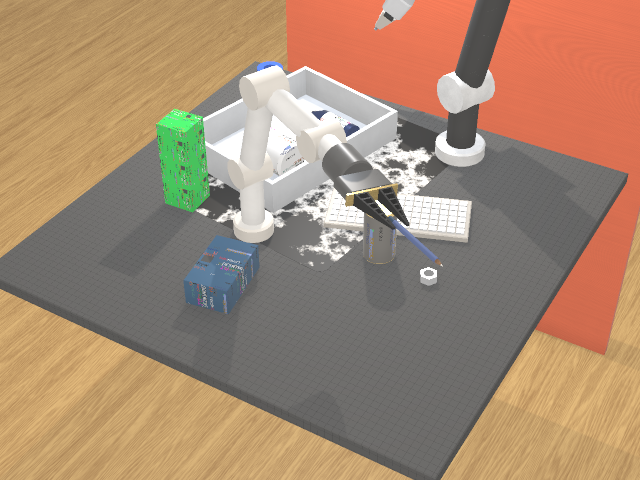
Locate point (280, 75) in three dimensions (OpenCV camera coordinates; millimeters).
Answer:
(-71, -297, 1877)

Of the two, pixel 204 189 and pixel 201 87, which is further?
pixel 201 87

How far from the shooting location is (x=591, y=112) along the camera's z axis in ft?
8.179

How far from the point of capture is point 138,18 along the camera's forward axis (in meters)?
4.482

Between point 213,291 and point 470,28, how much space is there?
763mm

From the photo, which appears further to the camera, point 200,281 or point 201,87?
point 201,87

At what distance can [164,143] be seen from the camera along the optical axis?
2.142 m

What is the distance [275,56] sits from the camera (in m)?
4.218

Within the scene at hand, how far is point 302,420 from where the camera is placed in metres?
1.780

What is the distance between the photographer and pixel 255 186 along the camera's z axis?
207.2 cm

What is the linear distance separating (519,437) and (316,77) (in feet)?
3.450

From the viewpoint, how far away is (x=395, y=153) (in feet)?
7.856

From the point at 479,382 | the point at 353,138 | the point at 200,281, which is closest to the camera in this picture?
the point at 479,382

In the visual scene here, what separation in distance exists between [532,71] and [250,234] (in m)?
0.861

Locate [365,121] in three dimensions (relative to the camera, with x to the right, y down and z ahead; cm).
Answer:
(10.9, -28.3, 247.9)

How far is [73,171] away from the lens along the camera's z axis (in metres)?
3.596

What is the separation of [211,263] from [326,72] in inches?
40.06
